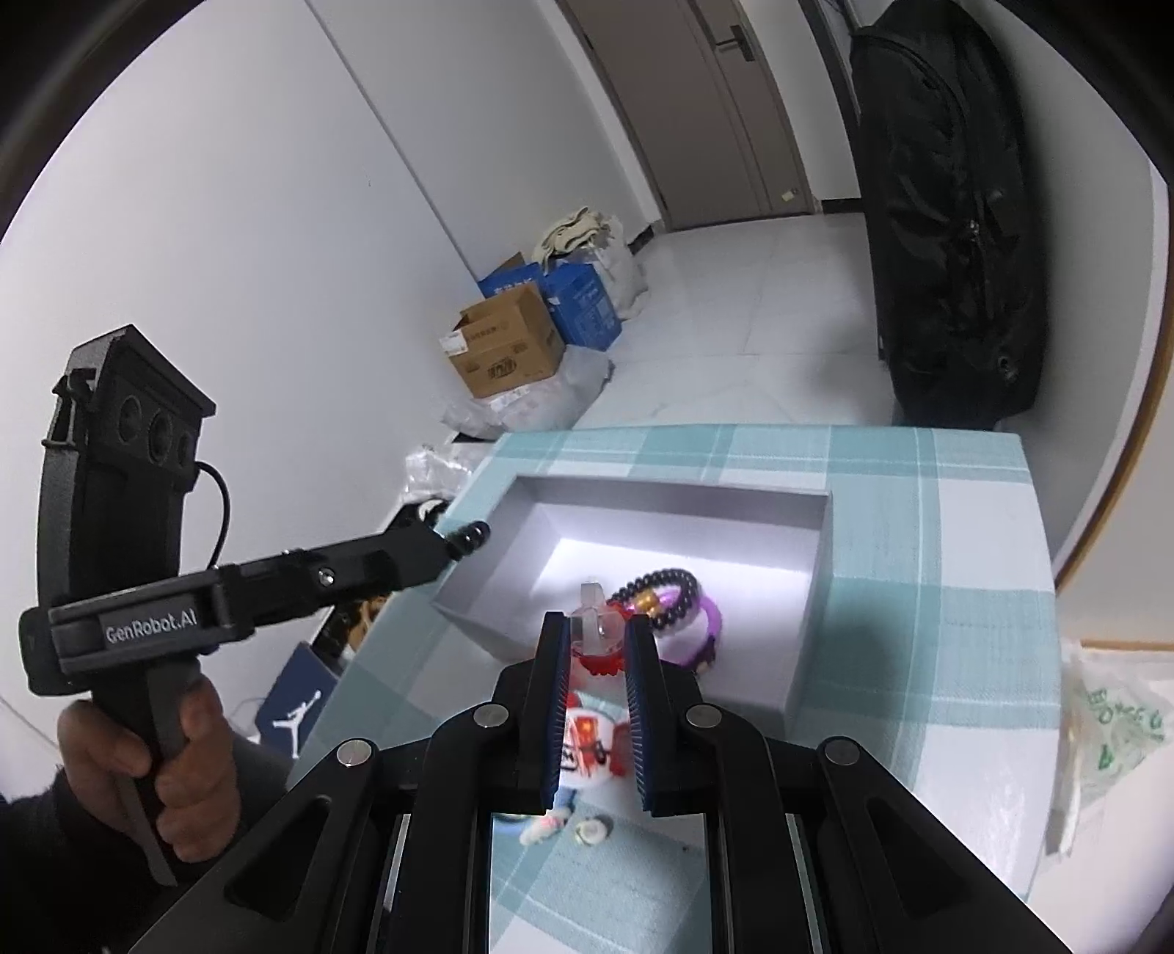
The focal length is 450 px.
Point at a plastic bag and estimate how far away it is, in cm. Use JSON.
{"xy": [556, 402], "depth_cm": 113.1}
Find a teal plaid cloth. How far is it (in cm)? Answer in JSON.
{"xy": [939, 617], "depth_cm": 16.8}
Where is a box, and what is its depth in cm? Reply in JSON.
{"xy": [507, 343], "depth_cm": 109.6}
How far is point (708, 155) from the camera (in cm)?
174.2
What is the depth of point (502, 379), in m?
1.171
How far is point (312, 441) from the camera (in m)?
0.921
